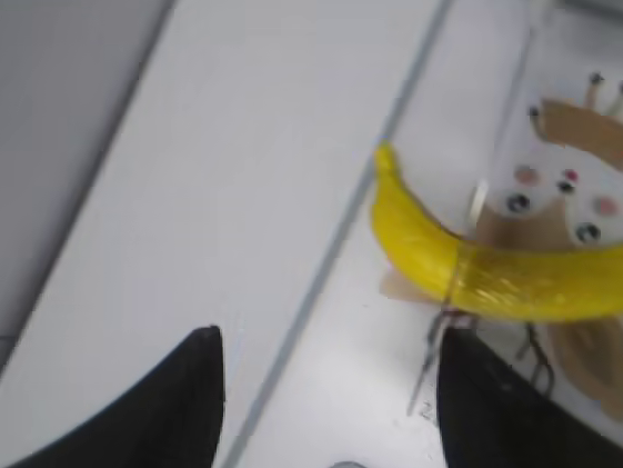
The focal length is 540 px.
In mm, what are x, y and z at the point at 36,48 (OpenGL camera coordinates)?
(-176, 119, -353)

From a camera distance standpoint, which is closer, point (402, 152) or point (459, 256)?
point (459, 256)

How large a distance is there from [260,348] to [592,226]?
7.98 inches

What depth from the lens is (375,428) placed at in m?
0.31

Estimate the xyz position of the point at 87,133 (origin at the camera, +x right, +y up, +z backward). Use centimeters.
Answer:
(-16.2, 7.2, -39.7)

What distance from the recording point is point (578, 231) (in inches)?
11.71

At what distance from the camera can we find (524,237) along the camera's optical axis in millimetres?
303

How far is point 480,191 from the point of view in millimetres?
312

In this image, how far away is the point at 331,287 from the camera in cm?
32.9

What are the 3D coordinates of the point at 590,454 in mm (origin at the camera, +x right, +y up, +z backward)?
(37, -29, -72)

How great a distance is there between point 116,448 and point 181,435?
0.060 ft

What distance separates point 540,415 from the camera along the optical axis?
0.08 metres

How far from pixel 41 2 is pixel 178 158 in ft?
0.41

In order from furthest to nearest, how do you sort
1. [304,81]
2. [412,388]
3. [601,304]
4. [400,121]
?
[304,81], [400,121], [412,388], [601,304]

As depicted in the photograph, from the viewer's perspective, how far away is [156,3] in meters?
0.39

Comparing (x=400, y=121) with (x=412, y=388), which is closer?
(x=412, y=388)

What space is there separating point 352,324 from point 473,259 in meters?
0.08

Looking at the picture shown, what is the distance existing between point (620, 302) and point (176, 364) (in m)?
0.24

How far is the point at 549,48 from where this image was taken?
314 millimetres

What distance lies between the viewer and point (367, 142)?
335mm

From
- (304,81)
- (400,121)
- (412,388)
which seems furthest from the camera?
(304,81)

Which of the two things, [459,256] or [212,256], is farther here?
[212,256]

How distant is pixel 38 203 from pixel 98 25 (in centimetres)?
13.3
